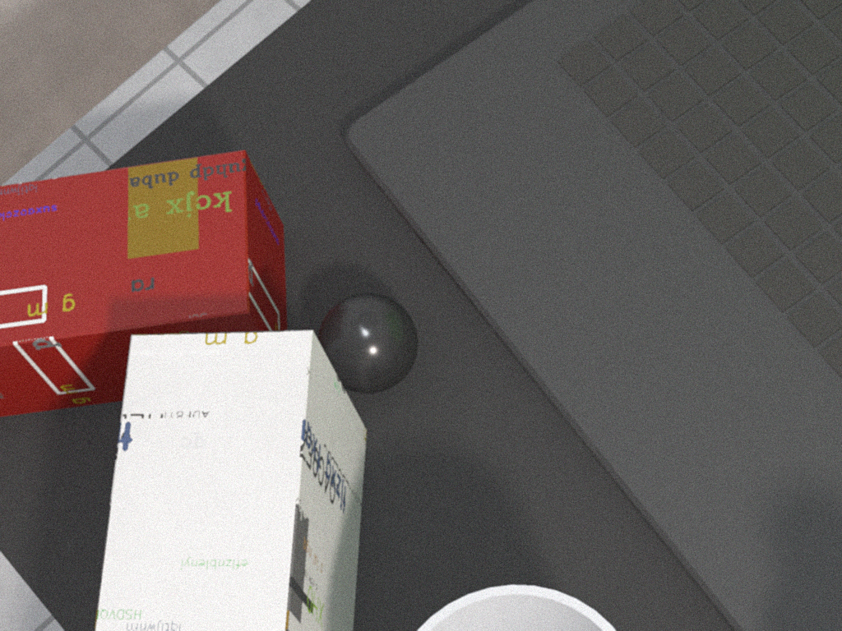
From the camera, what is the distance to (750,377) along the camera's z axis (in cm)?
73.4

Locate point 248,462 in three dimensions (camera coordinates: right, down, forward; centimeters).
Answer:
(-5.9, 5.0, 66.1)

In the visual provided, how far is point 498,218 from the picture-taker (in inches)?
30.79

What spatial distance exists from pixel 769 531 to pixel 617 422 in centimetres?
7.1

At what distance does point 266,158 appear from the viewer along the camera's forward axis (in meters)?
0.828

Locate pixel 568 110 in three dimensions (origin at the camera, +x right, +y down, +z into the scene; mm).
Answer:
(61, -85, 798)

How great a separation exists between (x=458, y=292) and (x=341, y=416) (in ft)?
0.299

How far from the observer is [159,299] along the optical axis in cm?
73.2

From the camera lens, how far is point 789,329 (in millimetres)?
740

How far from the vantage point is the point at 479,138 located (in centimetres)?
80.0

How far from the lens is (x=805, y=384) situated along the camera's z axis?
0.729 m

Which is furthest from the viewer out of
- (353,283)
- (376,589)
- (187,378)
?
(353,283)

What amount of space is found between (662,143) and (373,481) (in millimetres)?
181

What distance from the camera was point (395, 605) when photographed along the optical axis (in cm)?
73.3

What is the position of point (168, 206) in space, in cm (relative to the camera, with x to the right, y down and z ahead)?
(-9.8, -4.2, 74.8)

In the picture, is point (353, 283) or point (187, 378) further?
point (353, 283)

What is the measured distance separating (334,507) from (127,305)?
4.44 inches

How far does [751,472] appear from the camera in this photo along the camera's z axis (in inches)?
28.27

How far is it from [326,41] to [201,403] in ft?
0.768

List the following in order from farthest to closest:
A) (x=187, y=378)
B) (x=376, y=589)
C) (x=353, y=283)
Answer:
(x=353, y=283) → (x=376, y=589) → (x=187, y=378)

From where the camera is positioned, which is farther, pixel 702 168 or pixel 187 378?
pixel 702 168

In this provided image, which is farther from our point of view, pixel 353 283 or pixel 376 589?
pixel 353 283

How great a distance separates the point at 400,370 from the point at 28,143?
53.7 cm
